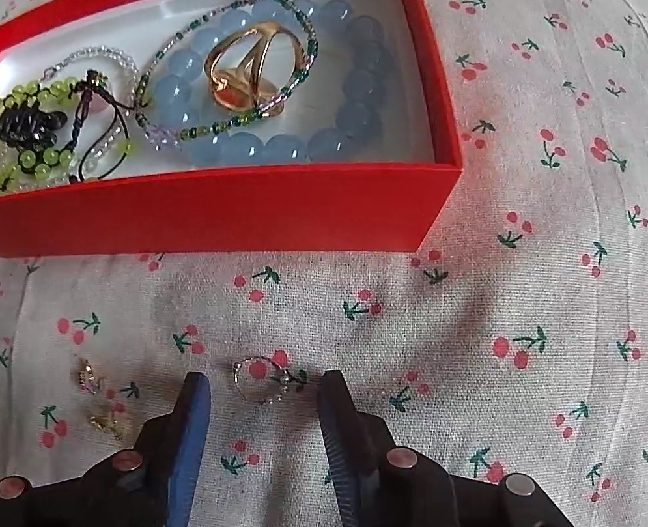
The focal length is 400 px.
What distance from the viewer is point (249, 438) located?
118 millimetres

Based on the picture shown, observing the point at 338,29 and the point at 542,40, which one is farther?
the point at 542,40

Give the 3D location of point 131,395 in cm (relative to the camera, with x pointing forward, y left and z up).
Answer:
(12.4, 6.7, -4.6)

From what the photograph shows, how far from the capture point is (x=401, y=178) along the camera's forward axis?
0.082m

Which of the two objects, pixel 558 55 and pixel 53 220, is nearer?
pixel 53 220

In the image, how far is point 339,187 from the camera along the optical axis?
0.087 meters

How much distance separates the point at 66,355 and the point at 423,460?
0.130m

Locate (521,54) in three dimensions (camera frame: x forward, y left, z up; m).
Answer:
(0.146, -0.091, 0.093)

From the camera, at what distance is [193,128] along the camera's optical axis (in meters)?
0.102

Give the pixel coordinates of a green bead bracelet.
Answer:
[17,154]

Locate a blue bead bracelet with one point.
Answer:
(350, 104)

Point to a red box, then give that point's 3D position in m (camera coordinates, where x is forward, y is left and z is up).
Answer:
[174, 219], at (0.104, 0.041, 0.012)

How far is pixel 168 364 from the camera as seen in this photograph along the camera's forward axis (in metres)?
0.126

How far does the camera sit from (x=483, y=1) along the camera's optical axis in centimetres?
15.2

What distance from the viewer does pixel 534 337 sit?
0.114 metres

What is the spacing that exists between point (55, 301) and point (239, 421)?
89mm

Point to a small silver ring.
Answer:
[262, 378]

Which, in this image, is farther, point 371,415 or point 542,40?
point 542,40

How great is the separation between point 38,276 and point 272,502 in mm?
128

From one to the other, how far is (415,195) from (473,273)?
46mm

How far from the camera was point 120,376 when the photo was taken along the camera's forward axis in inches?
4.94
